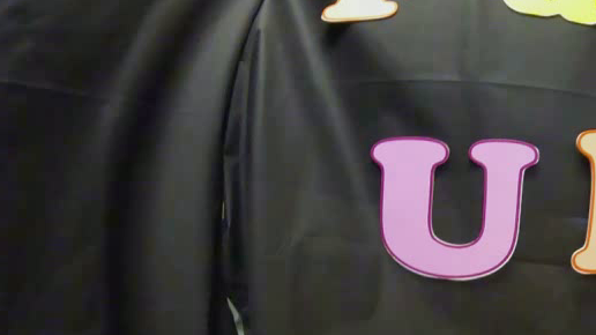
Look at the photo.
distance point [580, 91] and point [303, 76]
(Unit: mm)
540

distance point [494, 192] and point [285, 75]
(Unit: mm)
486

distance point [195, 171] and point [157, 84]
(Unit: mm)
187

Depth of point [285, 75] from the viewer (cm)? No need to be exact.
75

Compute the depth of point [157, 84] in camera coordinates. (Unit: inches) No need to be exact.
23

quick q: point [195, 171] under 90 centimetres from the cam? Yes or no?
Yes

